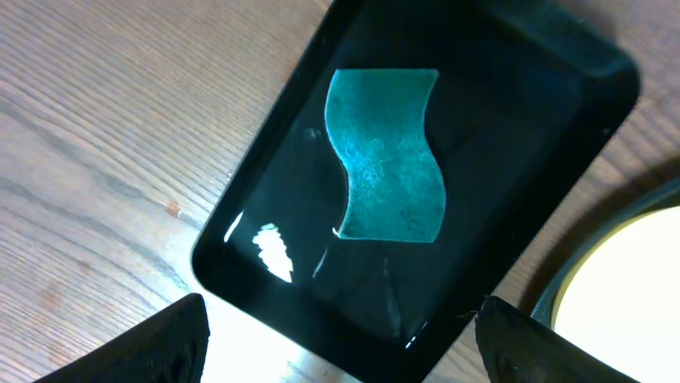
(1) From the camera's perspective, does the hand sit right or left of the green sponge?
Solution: Left.
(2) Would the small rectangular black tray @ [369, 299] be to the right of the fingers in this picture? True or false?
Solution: True.
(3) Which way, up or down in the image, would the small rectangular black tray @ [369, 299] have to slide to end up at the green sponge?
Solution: Up.
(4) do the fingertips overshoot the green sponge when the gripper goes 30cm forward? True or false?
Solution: True.
